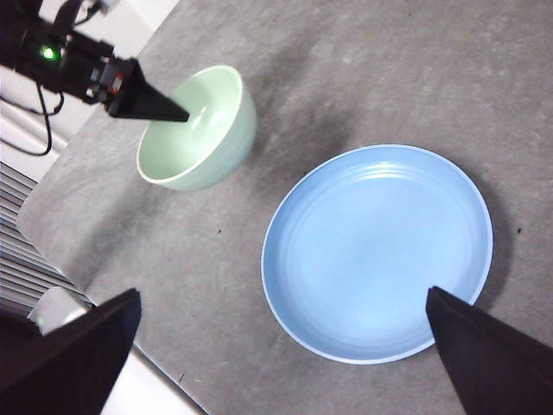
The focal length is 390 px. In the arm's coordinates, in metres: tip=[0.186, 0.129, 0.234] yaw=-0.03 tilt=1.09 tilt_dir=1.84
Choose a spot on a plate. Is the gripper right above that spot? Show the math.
Plate: pixel (386, 222)
Spot straight below the gripper: (436, 409)
Gap right in the picture ≈ -0.008 m
Gap up in the picture ≈ 0.152 m
Picture right, in the arm's axes = (cos(yaw), sin(yaw)) = (cos(-0.03), sin(-0.03)) = (1.000, -0.030)
Picture up, in the arm's axes = (-sin(yaw), cos(yaw)) = (0.030, 1.000)
Move = gap right × picture right + gap up × picture up = -0.008 × (1.000, -0.030) + 0.152 × (0.030, 1.000) = (-0.003, 0.152) m
New position = tip + move = (0.186, 0.129) + (-0.003, 0.152) = (0.183, 0.281) m
Distance to move = √((-0.003)² + 0.152²) = 0.152 m
Lined up (within 0.02 m)? 0.152 ≥ 0.02, so no
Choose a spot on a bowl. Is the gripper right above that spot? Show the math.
Bowl: pixel (191, 155)
Spot straight below the gripper: (436, 409)
Gap right in the picture ≈ -0.186 m
Gap up in the picture ≈ 0.252 m
Picture right, in the arm's axes = (cos(yaw), sin(yaw)) = (cos(-0.03), sin(-0.03)) = (1.000, -0.030)
Picture up, in the arm's axes = (-sin(yaw), cos(yaw)) = (0.030, 1.000)
Move = gap right × picture right + gap up × picture up = -0.186 × (1.000, -0.030) + 0.252 × (0.030, 1.000) = (-0.178, 0.258) m
New position = tip + move = (0.186, 0.129) + (-0.178, 0.258) = (0.008, 0.387) m
Distance to move = √((-0.178)² + 0.258²) = 0.313 m
Lined up (within 0.02 m)? 0.313 ≥ 0.02, so no
